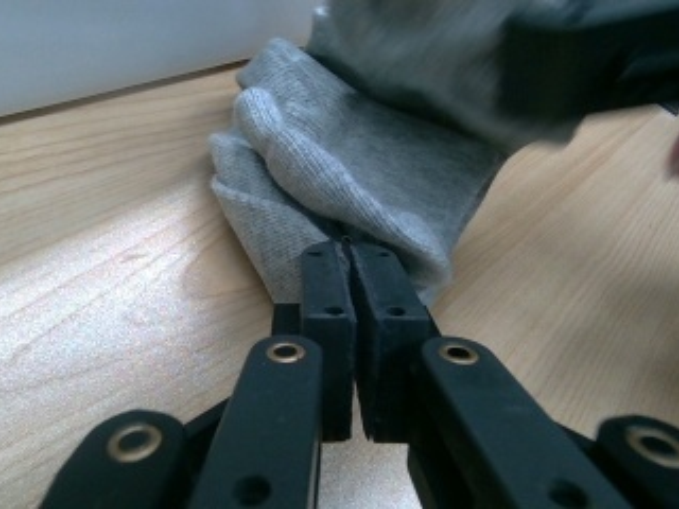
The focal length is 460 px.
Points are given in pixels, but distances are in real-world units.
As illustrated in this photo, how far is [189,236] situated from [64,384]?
4.9 cm

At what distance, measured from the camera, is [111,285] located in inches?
4.20

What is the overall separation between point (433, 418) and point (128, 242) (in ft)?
0.289

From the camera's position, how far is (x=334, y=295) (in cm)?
7.6

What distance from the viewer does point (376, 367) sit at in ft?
0.243

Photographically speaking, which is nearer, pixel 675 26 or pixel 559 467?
pixel 559 467

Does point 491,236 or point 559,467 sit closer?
point 559,467

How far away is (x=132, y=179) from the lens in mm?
127

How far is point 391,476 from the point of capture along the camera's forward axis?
0.361ft

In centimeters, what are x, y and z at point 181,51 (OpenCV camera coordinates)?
(-5.2, -6.7, 14.8)

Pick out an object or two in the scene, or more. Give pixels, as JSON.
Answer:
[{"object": "sock", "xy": [357, 160]}]

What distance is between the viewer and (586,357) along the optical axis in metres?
0.166

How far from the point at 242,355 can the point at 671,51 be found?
106mm

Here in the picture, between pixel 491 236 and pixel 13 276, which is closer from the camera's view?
pixel 13 276

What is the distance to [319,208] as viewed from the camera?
0.332 ft

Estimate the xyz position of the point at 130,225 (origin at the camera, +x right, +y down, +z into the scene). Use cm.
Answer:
(-5.6, -0.8, 11.8)

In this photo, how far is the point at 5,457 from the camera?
0.079m

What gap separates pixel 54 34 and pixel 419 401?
0.121 meters
